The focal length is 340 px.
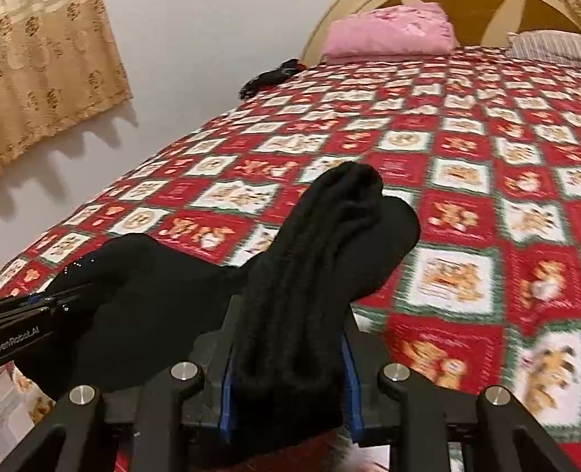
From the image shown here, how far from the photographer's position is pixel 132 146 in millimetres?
1517

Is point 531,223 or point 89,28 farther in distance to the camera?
point 89,28

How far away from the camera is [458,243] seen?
1.006 feet

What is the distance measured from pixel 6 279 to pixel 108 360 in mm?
451

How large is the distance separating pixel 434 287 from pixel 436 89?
0.70 metres

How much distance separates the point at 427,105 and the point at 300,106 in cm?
34.5

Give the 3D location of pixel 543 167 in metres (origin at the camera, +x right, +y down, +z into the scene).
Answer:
(0.347, -0.087, 0.372)

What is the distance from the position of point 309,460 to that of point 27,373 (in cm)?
19.9

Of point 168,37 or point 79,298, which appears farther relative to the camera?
point 168,37

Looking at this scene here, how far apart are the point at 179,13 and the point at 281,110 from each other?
1.30m

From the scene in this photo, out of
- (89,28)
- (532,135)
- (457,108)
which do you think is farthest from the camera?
(89,28)

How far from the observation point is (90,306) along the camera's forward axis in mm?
213

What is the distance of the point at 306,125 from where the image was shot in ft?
2.28

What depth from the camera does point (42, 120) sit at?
1.00 m

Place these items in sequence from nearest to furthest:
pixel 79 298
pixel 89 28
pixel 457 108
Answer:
pixel 79 298
pixel 457 108
pixel 89 28

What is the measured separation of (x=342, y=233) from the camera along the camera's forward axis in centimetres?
13.5

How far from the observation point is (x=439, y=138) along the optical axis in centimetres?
49.6

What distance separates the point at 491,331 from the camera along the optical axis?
21.7 cm

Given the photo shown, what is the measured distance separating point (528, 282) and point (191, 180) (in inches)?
20.97

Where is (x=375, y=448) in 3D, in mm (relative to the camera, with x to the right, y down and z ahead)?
(50, 126, 171)

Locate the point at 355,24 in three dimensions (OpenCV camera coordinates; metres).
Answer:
(0.289, -0.927, 1.290)

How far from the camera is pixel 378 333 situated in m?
0.25

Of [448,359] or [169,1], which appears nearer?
[448,359]
